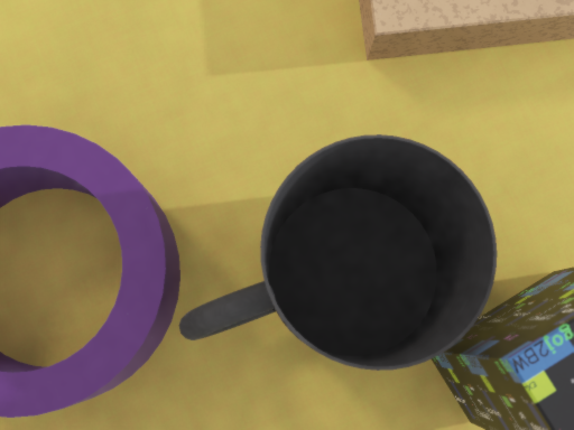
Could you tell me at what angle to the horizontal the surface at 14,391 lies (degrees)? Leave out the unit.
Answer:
0
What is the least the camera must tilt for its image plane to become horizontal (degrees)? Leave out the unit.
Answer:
8
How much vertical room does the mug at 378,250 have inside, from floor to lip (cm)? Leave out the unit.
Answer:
8.8
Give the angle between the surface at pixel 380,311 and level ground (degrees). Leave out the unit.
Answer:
0
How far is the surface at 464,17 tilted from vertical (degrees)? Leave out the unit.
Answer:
89
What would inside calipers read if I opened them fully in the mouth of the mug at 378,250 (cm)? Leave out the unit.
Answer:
7.3
